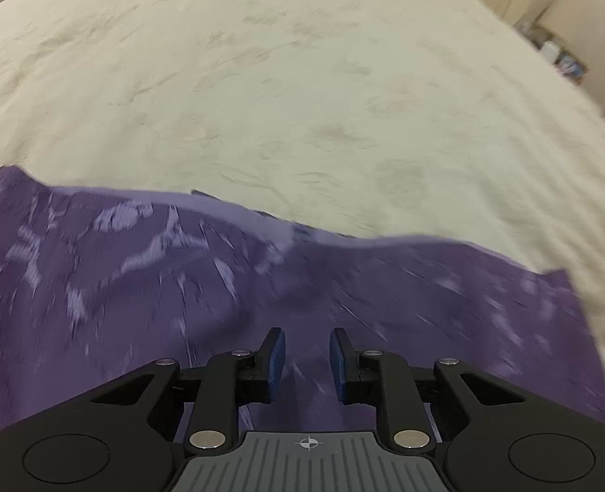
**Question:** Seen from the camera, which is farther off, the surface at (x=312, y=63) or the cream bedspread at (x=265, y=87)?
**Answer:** surface at (x=312, y=63)

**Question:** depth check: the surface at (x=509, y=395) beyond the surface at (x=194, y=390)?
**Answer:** nope

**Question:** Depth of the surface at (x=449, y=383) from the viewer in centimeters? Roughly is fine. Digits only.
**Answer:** 8

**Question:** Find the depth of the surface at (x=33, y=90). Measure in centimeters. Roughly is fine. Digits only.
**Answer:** 26

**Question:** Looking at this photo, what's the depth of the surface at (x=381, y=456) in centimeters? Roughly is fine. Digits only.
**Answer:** 5

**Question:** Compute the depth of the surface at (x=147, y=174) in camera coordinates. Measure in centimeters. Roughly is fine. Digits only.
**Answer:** 22

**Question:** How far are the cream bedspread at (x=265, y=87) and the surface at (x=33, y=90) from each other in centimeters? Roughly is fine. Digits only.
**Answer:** 26

